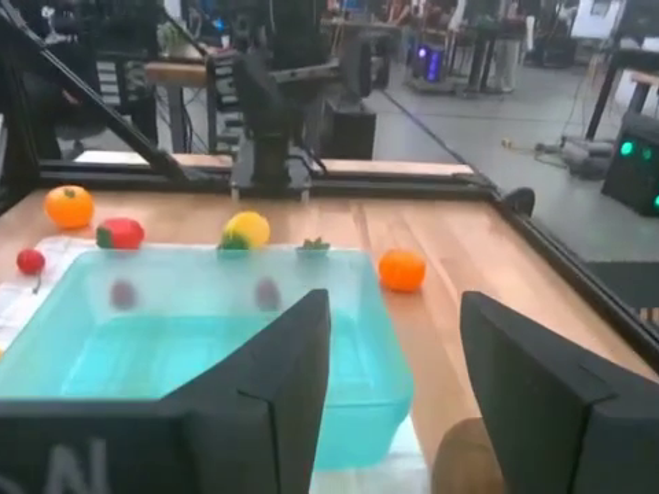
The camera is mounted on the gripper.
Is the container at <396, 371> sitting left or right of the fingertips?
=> right
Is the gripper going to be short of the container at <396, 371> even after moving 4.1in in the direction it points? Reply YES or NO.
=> YES.
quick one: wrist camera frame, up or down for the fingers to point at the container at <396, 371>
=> down
